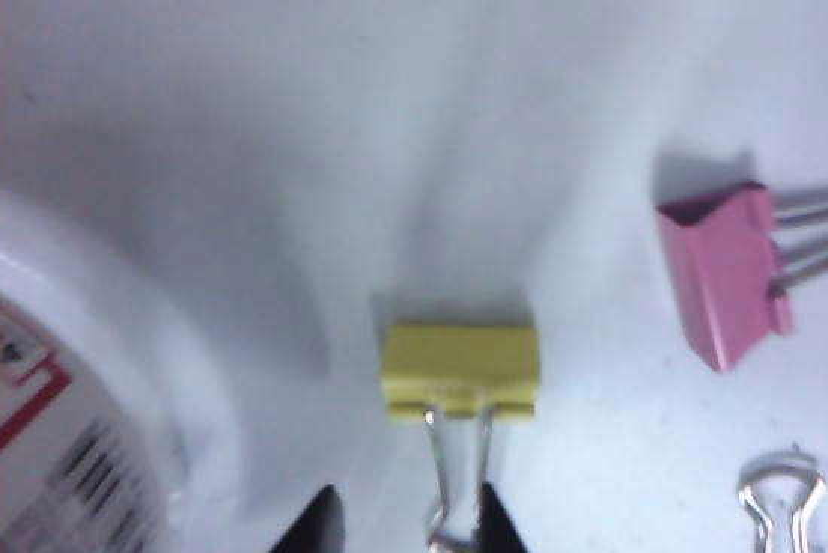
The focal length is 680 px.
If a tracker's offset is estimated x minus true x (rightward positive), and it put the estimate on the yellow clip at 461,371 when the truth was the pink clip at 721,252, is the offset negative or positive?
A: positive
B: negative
B
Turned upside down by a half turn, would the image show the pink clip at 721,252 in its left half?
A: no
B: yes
B
